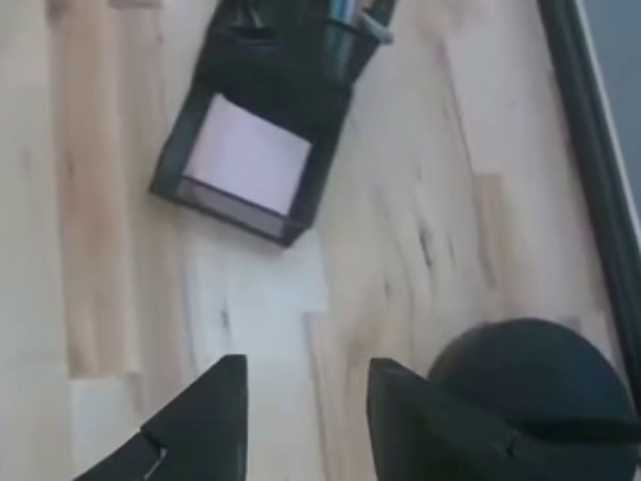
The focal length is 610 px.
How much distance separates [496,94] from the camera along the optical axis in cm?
51.2

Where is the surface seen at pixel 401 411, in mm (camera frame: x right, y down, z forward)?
(12, 25, 88)

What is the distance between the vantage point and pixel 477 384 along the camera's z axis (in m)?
0.41

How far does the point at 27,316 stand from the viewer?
358mm

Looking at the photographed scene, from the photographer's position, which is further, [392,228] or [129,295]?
[392,228]

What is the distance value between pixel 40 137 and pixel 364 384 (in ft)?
0.90

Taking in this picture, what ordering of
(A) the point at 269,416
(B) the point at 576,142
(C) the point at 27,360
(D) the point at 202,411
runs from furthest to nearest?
(B) the point at 576,142
(A) the point at 269,416
(C) the point at 27,360
(D) the point at 202,411

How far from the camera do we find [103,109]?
0.41m

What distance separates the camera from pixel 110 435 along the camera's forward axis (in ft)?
1.16

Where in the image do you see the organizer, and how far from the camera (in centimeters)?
(269, 94), 42.8 centimeters

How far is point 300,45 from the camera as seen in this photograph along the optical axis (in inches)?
17.35

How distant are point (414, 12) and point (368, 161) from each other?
0.14 metres

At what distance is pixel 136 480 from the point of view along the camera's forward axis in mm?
59

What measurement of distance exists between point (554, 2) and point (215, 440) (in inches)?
21.95

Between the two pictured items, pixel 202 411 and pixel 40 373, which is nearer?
pixel 202 411

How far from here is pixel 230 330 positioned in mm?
395

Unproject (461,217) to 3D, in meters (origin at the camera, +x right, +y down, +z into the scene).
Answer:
(0.104, -0.017, 0.471)

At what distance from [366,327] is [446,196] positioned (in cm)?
12.2
